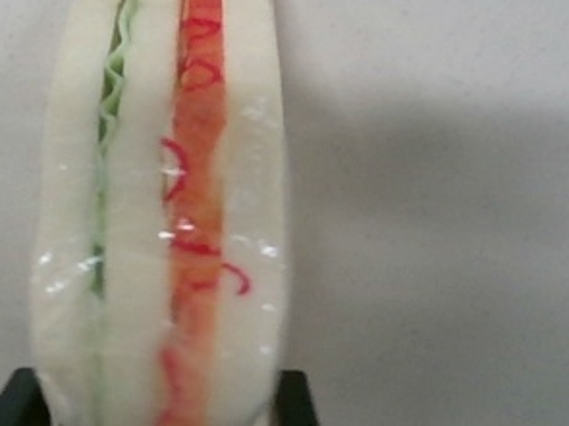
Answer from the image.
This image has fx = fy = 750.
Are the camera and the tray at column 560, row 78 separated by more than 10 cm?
Yes

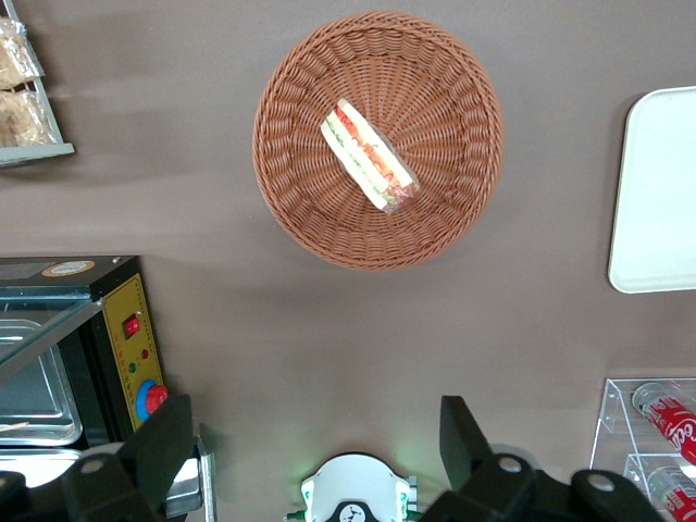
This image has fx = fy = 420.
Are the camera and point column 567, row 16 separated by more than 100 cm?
No

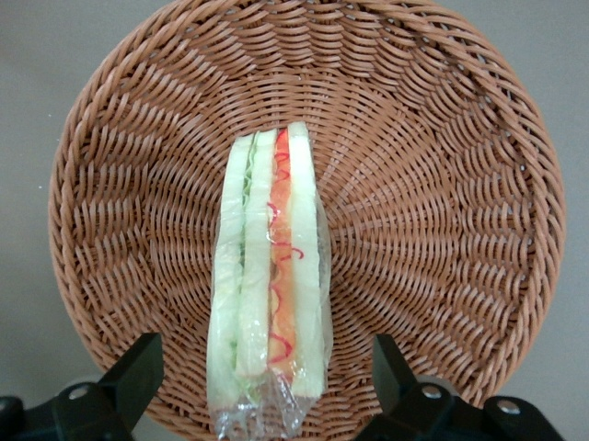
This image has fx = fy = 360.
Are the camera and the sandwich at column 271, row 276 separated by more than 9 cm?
Yes

